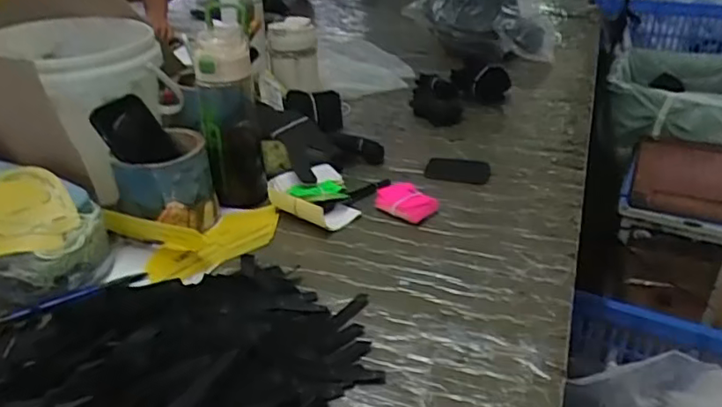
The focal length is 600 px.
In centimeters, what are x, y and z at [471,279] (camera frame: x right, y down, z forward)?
(11.6, 8.0, 62.9)

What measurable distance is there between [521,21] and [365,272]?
842mm

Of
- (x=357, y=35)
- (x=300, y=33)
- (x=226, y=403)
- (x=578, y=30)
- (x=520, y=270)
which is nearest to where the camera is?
(x=226, y=403)

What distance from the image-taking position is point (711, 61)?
5.624ft

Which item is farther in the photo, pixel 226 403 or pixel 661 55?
pixel 661 55

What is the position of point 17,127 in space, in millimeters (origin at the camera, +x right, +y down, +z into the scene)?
(-384, -85, 669)

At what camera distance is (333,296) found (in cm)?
60.3

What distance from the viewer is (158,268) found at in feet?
2.11

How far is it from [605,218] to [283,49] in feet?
2.86

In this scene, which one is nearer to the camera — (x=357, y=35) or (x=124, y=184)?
(x=124, y=184)

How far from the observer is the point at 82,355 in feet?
1.67

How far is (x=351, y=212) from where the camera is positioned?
737 millimetres

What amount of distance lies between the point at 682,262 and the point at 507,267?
0.75 meters

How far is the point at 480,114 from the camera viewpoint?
102.9 cm

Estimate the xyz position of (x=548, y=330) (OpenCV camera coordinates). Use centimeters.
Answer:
(17.4, 11.8, 55.5)

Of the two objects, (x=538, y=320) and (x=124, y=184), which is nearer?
(x=538, y=320)

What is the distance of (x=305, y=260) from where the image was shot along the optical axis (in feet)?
2.16

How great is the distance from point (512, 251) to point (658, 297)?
76.0cm

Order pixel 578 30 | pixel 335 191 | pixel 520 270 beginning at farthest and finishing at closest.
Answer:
1. pixel 578 30
2. pixel 335 191
3. pixel 520 270

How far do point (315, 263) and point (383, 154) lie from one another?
0.28 meters

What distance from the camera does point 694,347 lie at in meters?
0.83

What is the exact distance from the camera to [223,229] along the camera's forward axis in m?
0.71

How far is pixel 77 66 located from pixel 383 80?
0.59 meters
